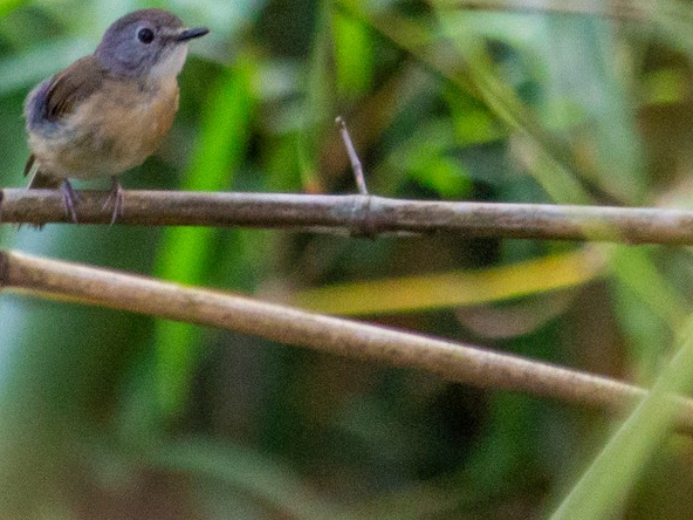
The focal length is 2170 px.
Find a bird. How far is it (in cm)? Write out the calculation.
Location: (108, 105)
Edge pixels: (42, 186), (178, 18)
Size in the image = √((178 − 42)² + (186 − 18)²) = 216 px
Actual size ≈ 7.6 cm
Distance from the camera = focal length × actual size ÷ size in the image = 2170 × 7.6 ÷ 216 = 76.4 cm
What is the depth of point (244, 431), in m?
1.014
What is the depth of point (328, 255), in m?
0.976
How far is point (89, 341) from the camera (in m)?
0.834
